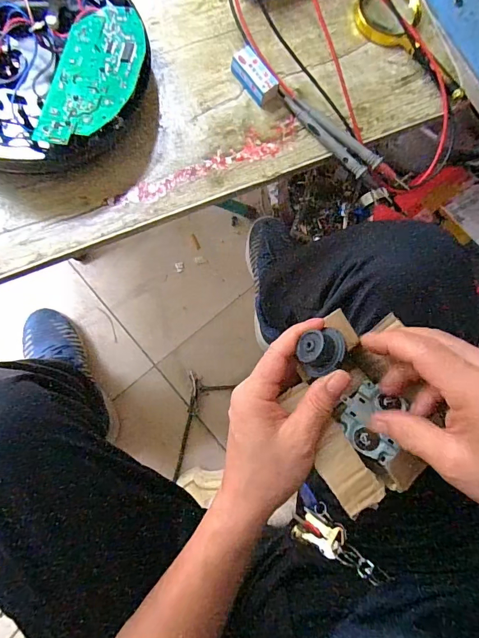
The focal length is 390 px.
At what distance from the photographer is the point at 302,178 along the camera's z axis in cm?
80.6

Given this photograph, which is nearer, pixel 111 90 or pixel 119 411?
pixel 111 90

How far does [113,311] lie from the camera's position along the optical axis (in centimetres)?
82.4

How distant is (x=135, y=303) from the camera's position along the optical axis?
83.2 centimetres

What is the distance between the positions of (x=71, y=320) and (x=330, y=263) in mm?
534

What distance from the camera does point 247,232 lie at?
86.1cm

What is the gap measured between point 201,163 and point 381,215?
44.9 cm

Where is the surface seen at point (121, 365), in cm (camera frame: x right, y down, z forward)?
(-24.3, 9.7, 80.5)

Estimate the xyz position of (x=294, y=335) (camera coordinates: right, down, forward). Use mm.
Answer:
(44, 13, 310)

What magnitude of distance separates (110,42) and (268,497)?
0.40 metres

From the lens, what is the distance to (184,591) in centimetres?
28.2

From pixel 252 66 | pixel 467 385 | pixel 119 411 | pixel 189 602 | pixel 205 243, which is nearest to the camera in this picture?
pixel 467 385

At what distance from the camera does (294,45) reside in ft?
1.33

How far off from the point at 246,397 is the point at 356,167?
0.836 feet

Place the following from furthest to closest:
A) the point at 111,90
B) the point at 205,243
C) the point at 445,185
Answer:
the point at 205,243 > the point at 445,185 > the point at 111,90

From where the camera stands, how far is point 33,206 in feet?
1.20

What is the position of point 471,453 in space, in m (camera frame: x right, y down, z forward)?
(0.137, 0.079, 0.229)

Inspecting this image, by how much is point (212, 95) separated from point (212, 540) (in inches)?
15.85

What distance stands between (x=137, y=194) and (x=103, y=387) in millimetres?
521

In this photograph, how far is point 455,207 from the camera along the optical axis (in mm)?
656

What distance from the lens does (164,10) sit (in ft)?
1.31

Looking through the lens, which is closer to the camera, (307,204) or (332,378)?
(332,378)

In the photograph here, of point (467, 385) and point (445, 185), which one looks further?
point (445, 185)
